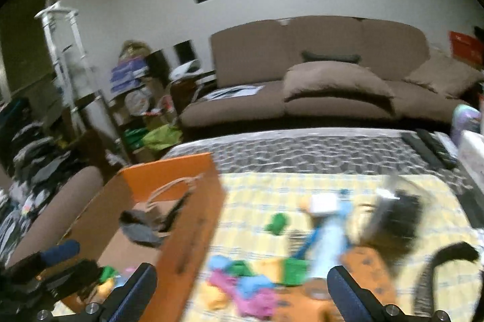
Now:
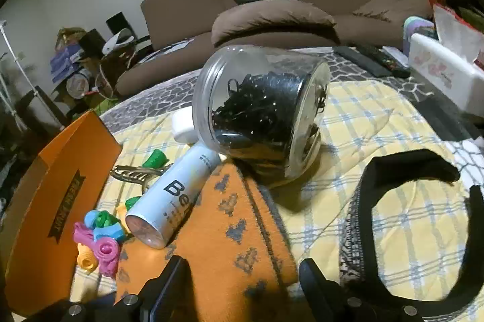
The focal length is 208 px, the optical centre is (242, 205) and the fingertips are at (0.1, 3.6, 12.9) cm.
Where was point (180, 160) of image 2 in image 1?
[322, 233]
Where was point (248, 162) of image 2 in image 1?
[380, 247]
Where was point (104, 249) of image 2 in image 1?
[265, 296]
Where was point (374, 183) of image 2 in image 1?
[435, 264]
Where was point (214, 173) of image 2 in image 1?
[357, 251]
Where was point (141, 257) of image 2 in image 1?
[307, 305]
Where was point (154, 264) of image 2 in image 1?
[319, 311]
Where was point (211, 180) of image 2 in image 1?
[356, 256]
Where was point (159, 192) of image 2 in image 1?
[327, 261]
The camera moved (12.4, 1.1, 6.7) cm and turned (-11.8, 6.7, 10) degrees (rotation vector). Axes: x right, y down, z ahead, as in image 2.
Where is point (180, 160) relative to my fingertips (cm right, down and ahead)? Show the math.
Match in image 1: (322, 233)
Lens distortion: too large to triangulate
Estimated depth ≈ 16.5 cm
Right of the camera ≈ -5.2 cm
Down from the camera ≈ -3.7 cm
Offset = (right, down, depth) - fingertips = (-5.2, -3.7, 16.5) - (0.1, 3.6, 12.9) = (-5.3, -7.3, 3.6) cm
If I closed now, would that point be between the fingertips? no
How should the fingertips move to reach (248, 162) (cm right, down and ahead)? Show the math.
Match in image 1: (380, 247)
Lens distortion: too large to triangulate
Estimated depth ≈ 12.9 cm
Right of the camera = (x - centre x) × depth / focal length = (248 - 242) × 12.9 / 208 = 0.4 cm
Down from the camera = (y - centre y) × depth / focal length = (162 - 205) × 12.9 / 208 = -2.7 cm
Offset = (right, down, depth) - fingertips = (0.4, -2.7, 12.9) - (0.1, 3.6, 12.9) = (0.3, -6.3, 0.0) cm
If I closed now, would that point be between the fingertips? no
